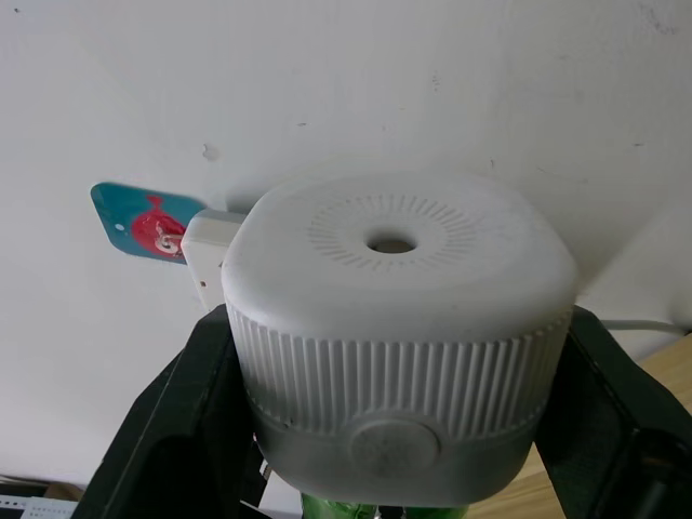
- How far off is the point at column 657, row 29 from whoever took this picture? (in millimeters) Just the number.
= 175
- How far off is the point at column 650, row 154 from whoever took this picture? (in millimeters) Just the number.
= 222
- How far off is the point at column 266, row 410 from whoever took this picture? (in millimeters) Just the number.
= 69
- How far off is the point at column 380, row 377 from whoever took this picture? (in millimeters) Just the number.
= 60
- How far off is the mosquito repellent heater near column 395, row 325 from whoever took this picture? (in millimeters) Just the number.
= 58
- How far off is the point at column 344, row 222 from whoever took this picture? (in millimeters) Just the number.
= 79
- What distance is the point at column 263, row 61 from the camera at? (in millimeters) Just the number.
= 204
- Guess how far the point at column 550, row 54 is from the lens. (in millimeters) Just the number.
= 187
